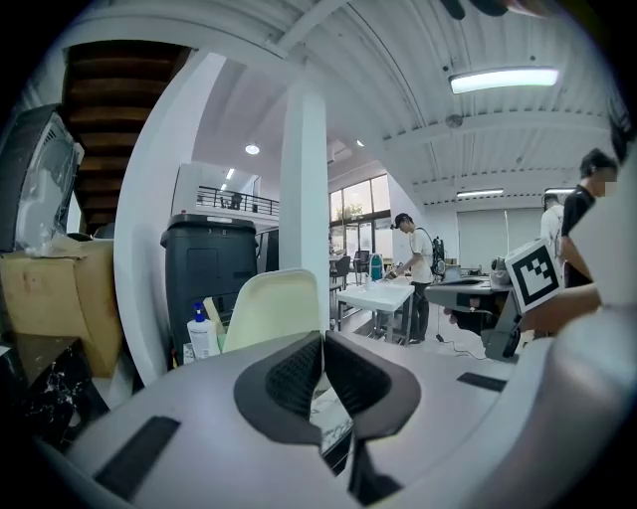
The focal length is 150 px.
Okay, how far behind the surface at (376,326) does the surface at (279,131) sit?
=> 206.1 centimetres
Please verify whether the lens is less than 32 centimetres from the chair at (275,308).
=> yes
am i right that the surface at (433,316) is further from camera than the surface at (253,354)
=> yes
